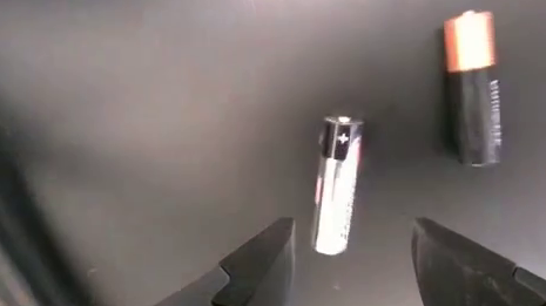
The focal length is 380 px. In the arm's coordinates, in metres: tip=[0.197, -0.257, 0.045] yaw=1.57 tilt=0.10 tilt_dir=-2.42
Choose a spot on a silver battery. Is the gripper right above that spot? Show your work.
Silver battery: pixel (336, 185)
Where the gripper would land: (349, 182)
Error right in the picture ≈ -0.006 m
Error up in the picture ≈ -0.002 m
Picture right, in the arm's axes = (cos(yaw), sin(yaw)) = (cos(1.57), sin(1.57)) = (0.001, 1.000)
Picture up, in the arm's axes = (-sin(yaw), cos(yaw)) = (-1.000, 0.001)
Move = error right · picture right + error up · picture up = -0.006 · (0.001, 1.000) + (-0.002) · (-1.000, 0.001) = (0.002, -0.006) m
New position = tip + move = (0.197, -0.257) + (0.002, -0.006) = (0.199, -0.263) m
Length of the move = √(0.002² + (-0.006)²) = 0.006 m
Lined up (within 0.02 m)? 0.006 < 0.02, so yes
